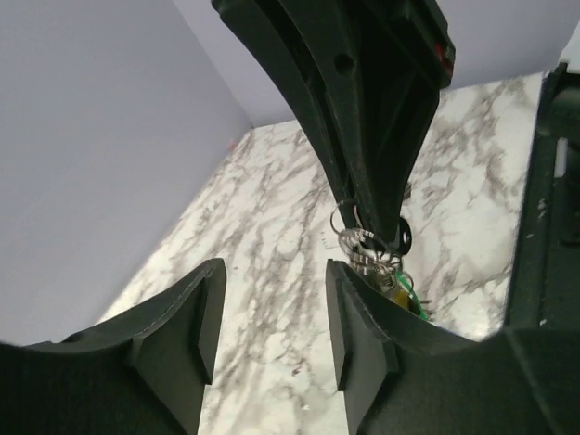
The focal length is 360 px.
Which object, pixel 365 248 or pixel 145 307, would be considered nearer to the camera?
pixel 145 307

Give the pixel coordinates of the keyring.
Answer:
(355, 238)

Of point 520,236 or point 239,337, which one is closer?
point 520,236

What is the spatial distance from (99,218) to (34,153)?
0.544 feet

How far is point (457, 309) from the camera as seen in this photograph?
1.312 feet

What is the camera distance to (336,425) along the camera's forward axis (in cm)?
37.6

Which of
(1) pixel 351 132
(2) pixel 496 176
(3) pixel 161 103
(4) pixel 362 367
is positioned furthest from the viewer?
(3) pixel 161 103

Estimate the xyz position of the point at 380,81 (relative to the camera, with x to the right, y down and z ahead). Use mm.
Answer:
(42, -63, 169)

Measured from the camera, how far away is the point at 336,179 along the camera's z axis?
0.557 ft

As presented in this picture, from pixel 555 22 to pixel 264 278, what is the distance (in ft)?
2.04

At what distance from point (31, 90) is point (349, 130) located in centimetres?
72.5

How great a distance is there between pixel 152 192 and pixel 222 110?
307 mm

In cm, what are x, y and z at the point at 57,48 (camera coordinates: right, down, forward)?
(-43.7, -31.7, 68.1)

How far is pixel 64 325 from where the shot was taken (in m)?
0.70

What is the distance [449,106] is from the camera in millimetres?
667

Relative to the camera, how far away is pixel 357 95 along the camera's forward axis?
0.479ft

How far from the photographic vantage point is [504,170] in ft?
1.65

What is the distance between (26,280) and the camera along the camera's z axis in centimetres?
65.5
